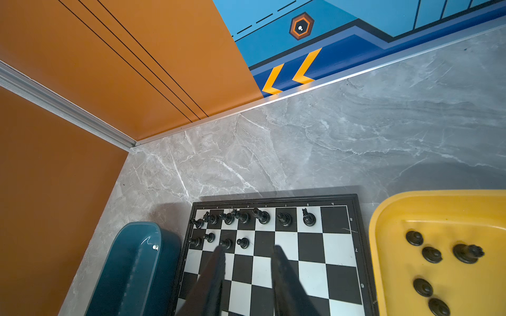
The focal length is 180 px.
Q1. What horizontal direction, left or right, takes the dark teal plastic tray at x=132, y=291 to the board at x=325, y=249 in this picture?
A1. Right.

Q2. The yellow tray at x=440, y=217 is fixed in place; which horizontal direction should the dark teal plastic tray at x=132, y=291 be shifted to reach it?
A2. Right.

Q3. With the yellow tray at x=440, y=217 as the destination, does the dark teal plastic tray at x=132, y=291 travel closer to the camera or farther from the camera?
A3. Closer.

